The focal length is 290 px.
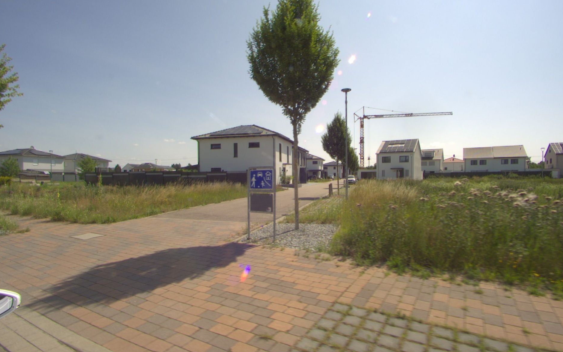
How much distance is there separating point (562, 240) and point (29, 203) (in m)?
16.9

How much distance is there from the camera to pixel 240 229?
805 cm

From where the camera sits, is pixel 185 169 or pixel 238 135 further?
pixel 185 169

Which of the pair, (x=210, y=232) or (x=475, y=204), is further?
(x=210, y=232)

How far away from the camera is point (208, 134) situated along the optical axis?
3931cm

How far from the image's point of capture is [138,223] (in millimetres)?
9338

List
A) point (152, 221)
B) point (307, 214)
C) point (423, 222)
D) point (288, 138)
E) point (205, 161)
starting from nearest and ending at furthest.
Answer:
point (423, 222), point (152, 221), point (307, 214), point (205, 161), point (288, 138)

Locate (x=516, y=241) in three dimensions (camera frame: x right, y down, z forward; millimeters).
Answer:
(3469, 930, 4332)

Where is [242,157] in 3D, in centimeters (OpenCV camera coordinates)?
(-492, -226, 3719)

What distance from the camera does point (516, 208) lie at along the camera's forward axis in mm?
5443

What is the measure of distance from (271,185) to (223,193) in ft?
36.7

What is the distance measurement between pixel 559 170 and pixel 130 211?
316 ft

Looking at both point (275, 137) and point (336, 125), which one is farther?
point (275, 137)

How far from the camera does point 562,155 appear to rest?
244 feet

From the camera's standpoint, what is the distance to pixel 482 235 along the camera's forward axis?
4493 millimetres

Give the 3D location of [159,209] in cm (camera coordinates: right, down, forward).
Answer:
(-469, 125, 1126)

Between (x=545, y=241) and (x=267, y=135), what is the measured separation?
1286 inches

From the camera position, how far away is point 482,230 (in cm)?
461

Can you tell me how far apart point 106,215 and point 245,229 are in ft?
17.3

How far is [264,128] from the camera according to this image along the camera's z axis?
128 feet

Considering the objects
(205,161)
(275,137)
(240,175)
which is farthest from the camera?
(205,161)

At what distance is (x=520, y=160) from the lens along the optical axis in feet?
259

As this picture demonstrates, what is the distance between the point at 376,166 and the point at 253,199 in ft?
170
